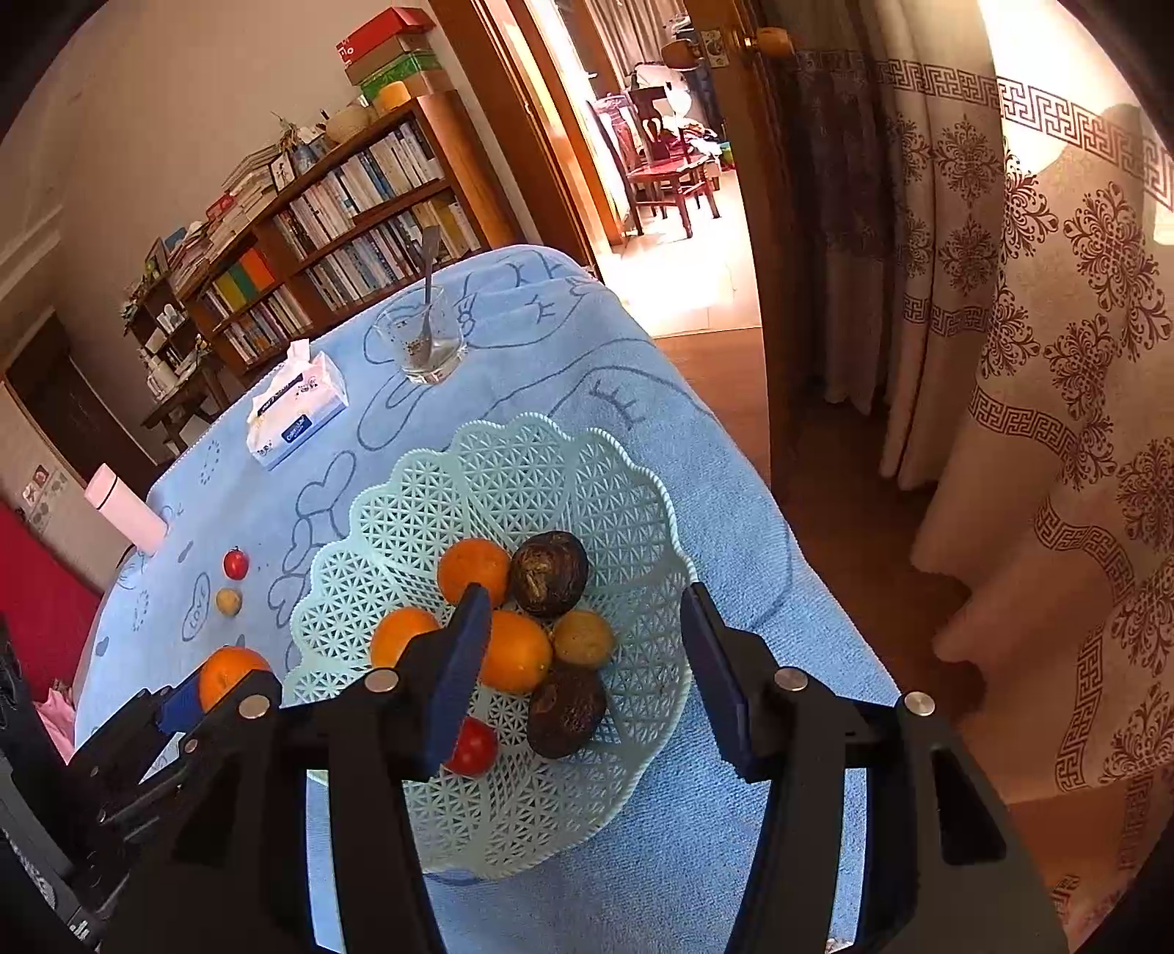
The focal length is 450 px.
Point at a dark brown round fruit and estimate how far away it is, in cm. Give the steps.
Pixel: (548, 568)
Endpoints: (549, 532), (549, 618)
Size in the image = 618 − 532 = 86 px
Actual size ≈ 4.0 cm
Distance from the camera = focal length × actual size ÷ size in the image = 450 × 4.0 ÷ 86 = 20.9 cm
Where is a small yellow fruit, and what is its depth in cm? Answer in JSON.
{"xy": [230, 601], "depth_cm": 29.7}
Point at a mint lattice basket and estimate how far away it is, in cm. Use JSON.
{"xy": [515, 481], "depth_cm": 23.9}
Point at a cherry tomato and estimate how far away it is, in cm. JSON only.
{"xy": [475, 753], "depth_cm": 16.3}
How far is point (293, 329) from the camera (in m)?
1.544
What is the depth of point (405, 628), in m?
0.203
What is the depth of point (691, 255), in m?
2.091
